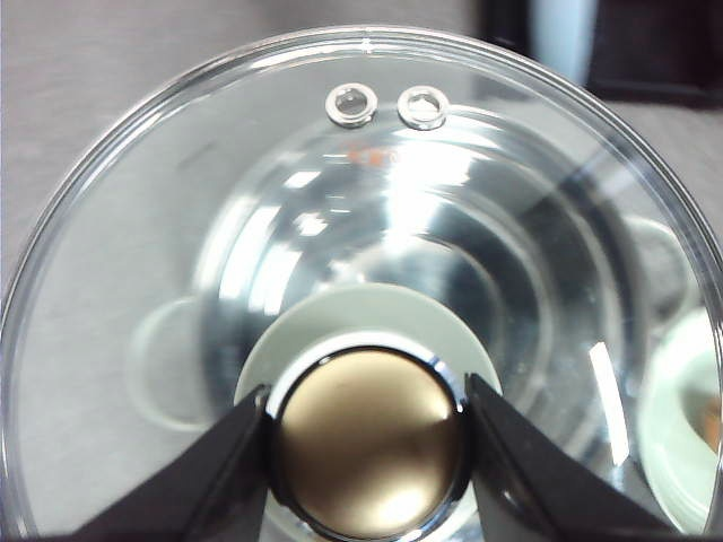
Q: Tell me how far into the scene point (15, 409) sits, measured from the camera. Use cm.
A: 15.9 centimetres.
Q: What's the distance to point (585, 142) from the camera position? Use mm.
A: 182 millimetres.
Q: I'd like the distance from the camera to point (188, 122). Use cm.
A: 18.2 centimetres.
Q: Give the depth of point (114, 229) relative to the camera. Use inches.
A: 16.2 inches.
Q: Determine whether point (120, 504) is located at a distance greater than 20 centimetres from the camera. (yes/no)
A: No.
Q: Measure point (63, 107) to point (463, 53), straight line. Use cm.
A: 38.7 centimetres.
